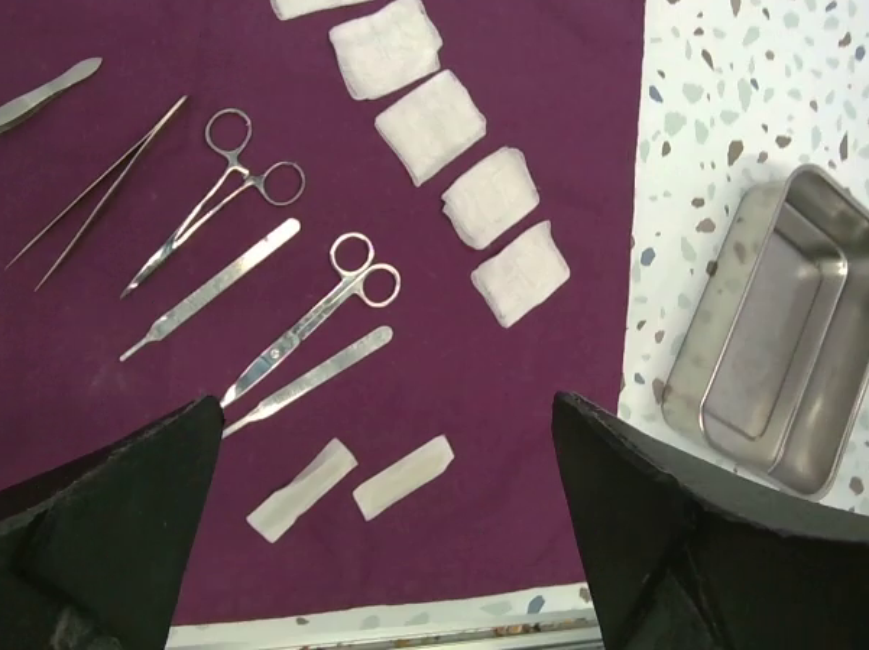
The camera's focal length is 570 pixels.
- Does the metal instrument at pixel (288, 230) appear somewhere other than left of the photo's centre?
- no
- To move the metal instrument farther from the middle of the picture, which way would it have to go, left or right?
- left
